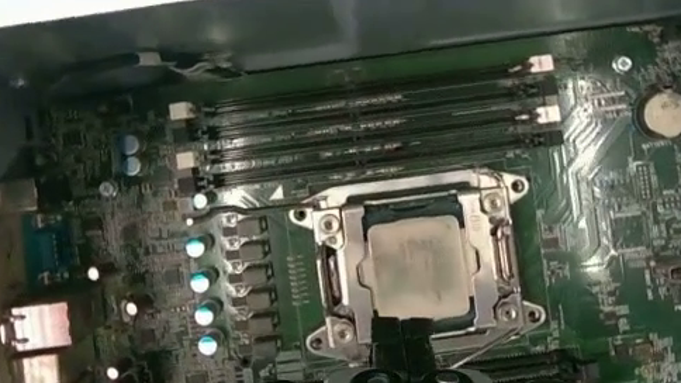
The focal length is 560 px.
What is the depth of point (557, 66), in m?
0.24
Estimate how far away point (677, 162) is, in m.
0.24
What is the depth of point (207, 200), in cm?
23.5
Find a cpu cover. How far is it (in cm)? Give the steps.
Pixel: (495, 256)
Opposite edges: (318, 281), (515, 254)
Apparent span = √((515 − 318)² + (281 − 254)²) = 199 px
True span ≈ 8.3 cm
Distance = focal length × true span / apparent span = 560 × 8.3 / 199 = 23.4 cm
